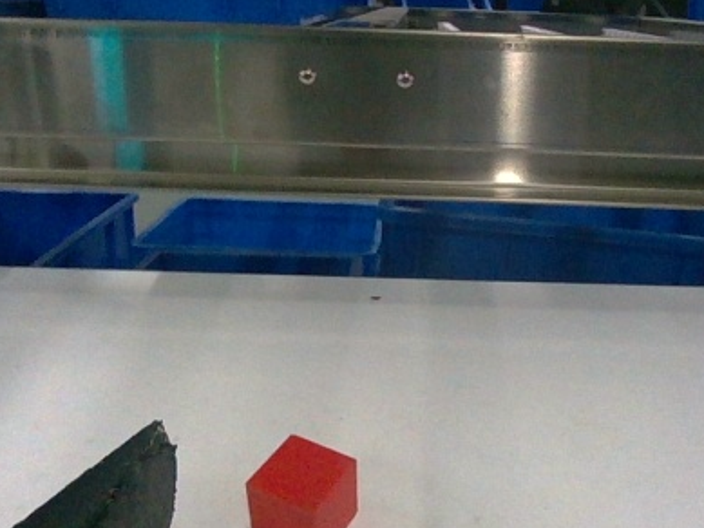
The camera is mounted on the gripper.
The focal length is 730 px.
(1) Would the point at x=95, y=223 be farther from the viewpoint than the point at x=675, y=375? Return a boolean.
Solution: true
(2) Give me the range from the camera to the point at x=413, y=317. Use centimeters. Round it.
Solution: 48
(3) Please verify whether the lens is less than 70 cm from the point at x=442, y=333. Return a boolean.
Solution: true
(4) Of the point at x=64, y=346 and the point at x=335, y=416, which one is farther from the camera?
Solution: point at x=64, y=346
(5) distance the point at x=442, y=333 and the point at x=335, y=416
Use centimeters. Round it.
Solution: 10
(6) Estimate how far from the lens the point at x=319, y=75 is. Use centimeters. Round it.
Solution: 43
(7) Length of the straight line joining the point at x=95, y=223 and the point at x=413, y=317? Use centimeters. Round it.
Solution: 102
